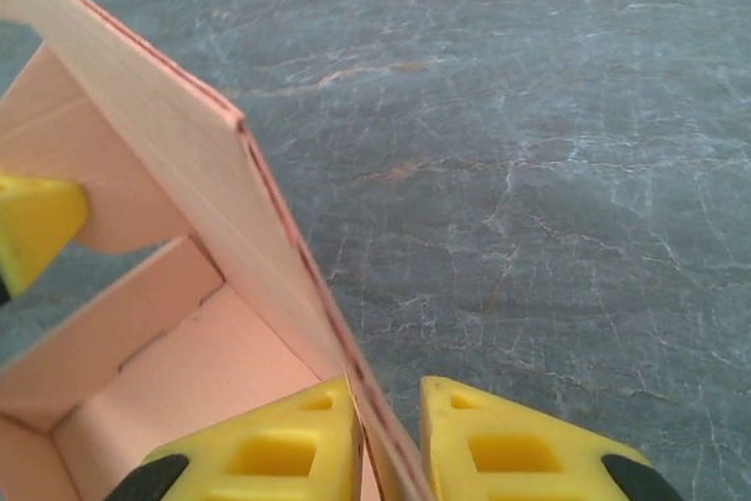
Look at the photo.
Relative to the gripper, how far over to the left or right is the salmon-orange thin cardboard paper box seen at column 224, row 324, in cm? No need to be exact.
left by 8 cm
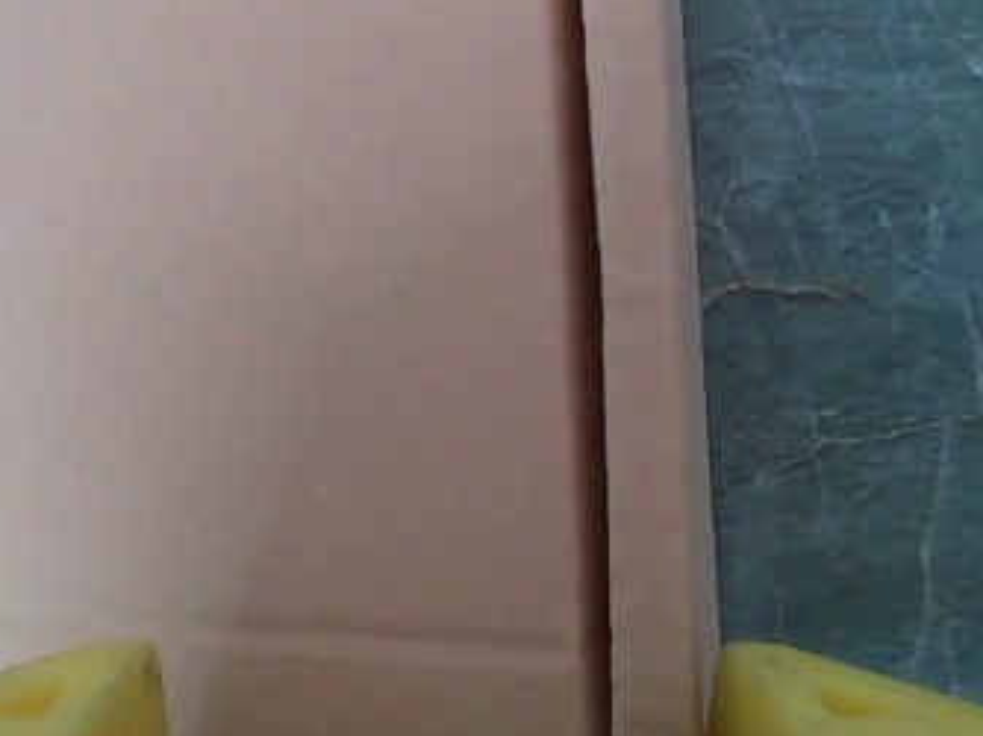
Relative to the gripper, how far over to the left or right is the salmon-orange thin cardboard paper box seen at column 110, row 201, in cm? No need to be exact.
left by 3 cm
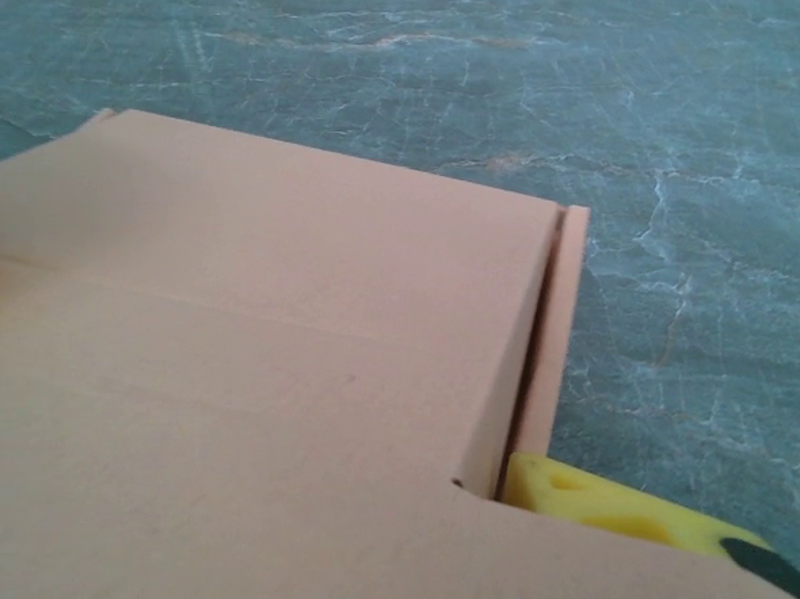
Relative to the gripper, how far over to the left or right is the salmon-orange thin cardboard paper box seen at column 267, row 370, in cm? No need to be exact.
left by 3 cm
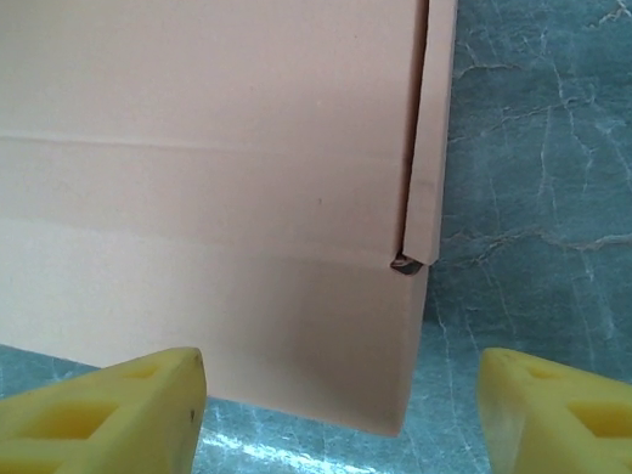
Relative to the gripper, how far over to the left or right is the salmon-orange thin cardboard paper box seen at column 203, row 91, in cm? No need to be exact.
left by 4 cm
